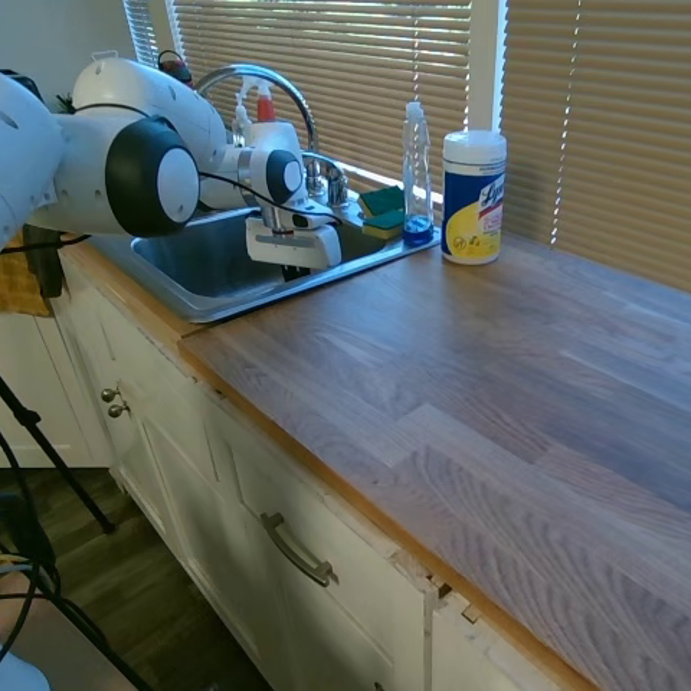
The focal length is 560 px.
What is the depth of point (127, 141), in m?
0.488
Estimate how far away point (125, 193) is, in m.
0.487
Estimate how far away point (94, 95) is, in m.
0.547
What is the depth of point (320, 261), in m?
1.013
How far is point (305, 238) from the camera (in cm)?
100.5
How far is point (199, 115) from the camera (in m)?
0.634
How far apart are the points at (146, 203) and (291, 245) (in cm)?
54.1
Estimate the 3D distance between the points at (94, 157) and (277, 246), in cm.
56.7
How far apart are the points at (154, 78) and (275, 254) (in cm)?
49.3
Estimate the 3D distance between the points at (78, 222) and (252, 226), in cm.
55.9
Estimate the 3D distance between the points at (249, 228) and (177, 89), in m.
0.465
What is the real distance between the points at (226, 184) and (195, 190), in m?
0.359
